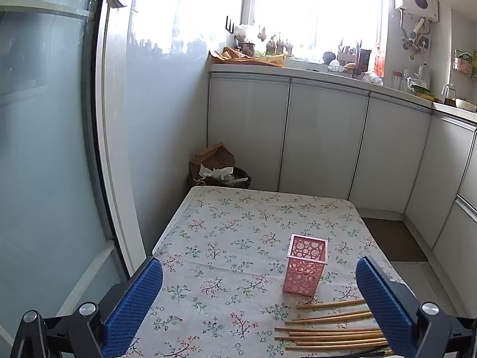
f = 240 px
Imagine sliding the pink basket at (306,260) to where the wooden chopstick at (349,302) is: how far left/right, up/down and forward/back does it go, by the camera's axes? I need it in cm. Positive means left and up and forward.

[-10.3, -10.7, 2.4]

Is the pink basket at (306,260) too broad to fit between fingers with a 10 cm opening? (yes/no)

No

